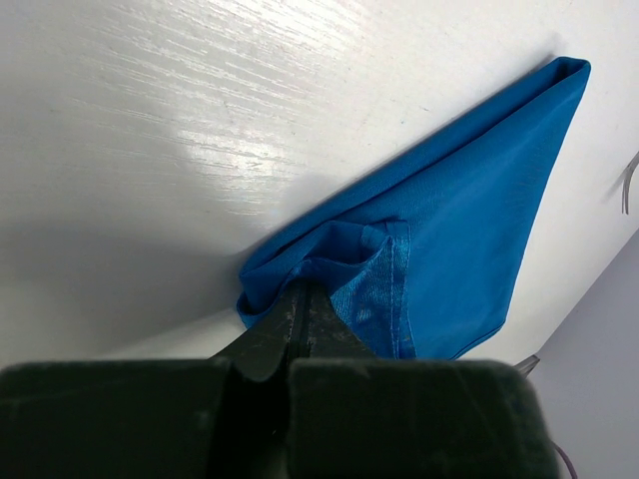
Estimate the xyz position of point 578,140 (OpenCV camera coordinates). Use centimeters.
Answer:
(16.4, -6.7, 24.7)

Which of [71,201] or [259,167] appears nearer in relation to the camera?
[71,201]

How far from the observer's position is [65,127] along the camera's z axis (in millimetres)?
79

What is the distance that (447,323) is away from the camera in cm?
26.9

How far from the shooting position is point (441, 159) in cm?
15.9

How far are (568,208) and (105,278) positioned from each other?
338mm

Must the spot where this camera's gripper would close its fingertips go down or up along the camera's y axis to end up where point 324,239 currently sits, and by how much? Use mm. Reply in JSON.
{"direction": "up", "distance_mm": 18}

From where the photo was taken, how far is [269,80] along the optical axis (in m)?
0.100

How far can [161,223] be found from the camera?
4.11 inches

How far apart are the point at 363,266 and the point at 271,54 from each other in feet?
0.264

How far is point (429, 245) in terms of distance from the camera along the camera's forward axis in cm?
19.0

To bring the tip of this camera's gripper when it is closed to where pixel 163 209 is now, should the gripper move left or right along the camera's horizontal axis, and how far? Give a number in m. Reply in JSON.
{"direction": "left", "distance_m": 0.036}

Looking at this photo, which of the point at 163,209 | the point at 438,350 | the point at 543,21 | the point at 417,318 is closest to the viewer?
the point at 163,209

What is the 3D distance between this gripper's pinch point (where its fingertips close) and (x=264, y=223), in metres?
0.035

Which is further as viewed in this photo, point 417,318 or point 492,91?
point 417,318

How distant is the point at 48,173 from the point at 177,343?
73 millimetres

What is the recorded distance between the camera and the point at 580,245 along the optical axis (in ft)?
1.395

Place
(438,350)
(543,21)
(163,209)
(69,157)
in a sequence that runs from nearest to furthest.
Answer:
(69,157), (163,209), (543,21), (438,350)

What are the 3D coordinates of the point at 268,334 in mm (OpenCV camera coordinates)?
(-13, 21, 90)

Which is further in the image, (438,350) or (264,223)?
(438,350)

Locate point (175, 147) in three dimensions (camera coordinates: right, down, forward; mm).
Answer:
(-36, -24, 95)

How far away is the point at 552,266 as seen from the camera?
15.75 inches

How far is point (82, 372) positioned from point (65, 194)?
0.068 metres

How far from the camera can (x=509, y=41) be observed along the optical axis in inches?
5.85

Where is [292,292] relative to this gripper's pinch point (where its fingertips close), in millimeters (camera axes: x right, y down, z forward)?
(-4, -1, -25)

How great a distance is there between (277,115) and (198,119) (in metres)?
0.022
